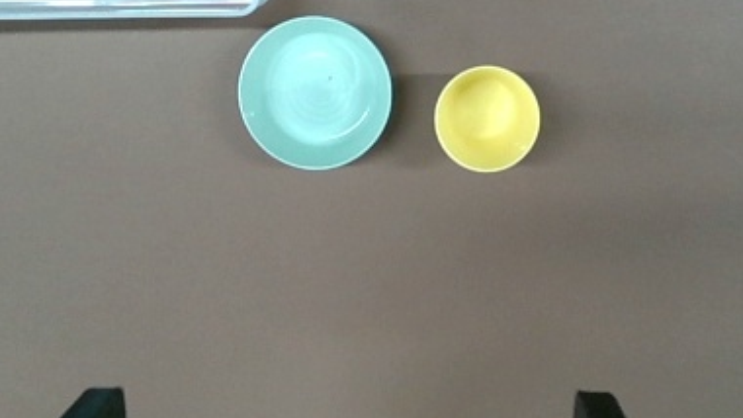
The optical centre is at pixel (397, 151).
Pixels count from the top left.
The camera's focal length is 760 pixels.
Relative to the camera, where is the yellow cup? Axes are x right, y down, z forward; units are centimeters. [7.0, -2.5, 59.0]
